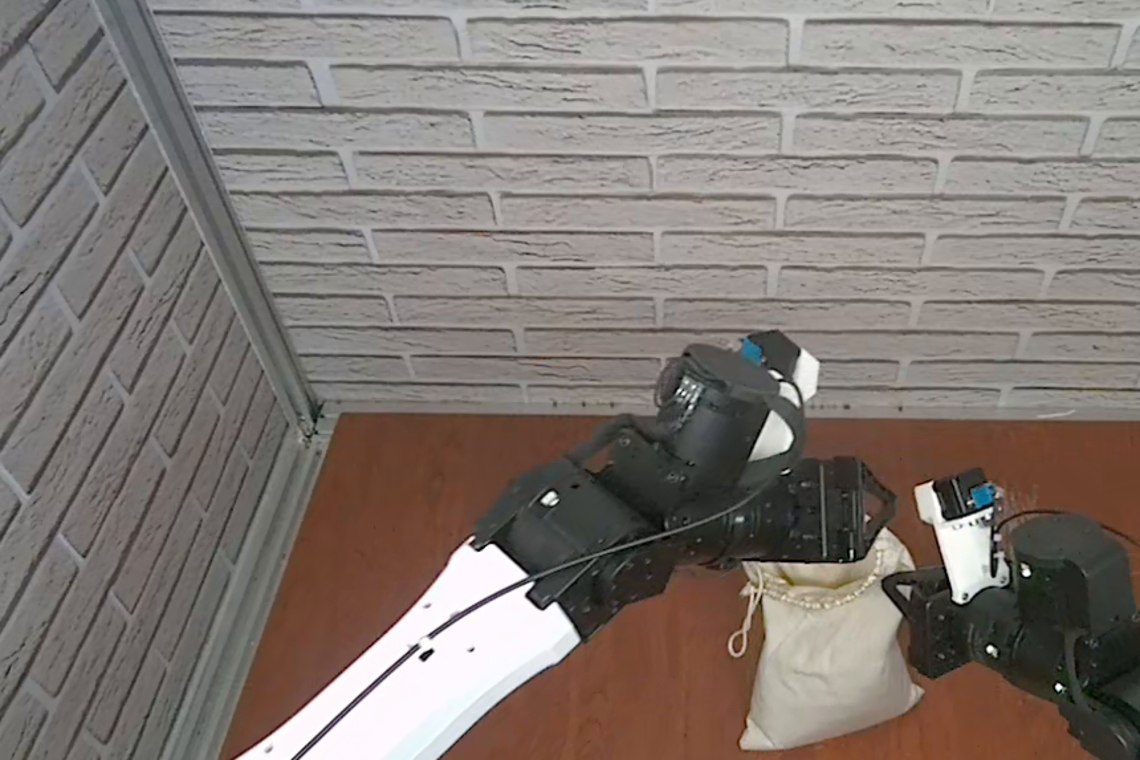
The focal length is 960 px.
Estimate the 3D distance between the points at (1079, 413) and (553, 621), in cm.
99.0
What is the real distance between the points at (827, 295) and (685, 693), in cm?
48.9
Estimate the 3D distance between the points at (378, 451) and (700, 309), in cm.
44.0
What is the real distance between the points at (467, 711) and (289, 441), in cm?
93.7
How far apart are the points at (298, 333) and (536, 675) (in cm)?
86.3
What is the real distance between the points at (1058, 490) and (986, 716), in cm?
33.4
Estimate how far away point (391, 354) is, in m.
1.198
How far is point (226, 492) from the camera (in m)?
1.091
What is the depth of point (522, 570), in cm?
46.0
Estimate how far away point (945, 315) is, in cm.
115.7
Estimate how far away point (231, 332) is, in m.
1.100
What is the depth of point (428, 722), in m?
0.435
